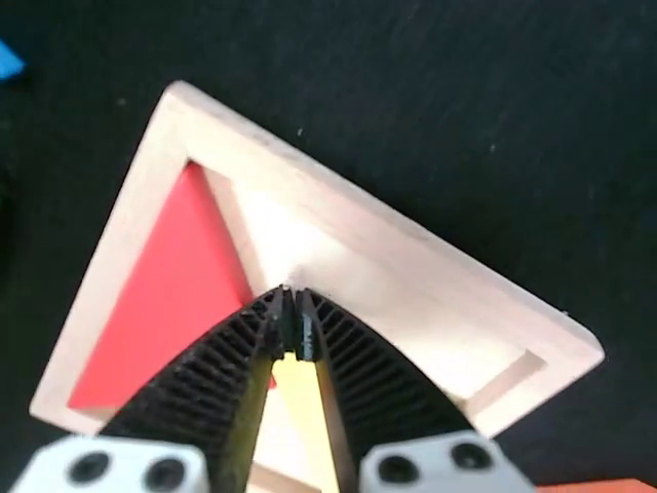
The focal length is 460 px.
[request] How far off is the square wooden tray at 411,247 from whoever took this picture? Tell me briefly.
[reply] Maybe 11.1 centimeters.
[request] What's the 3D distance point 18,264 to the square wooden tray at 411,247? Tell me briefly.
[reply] Around 10.4 centimeters.
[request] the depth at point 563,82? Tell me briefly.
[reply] Around 9.4 centimeters.
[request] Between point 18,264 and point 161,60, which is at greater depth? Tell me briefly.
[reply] Probably point 18,264.
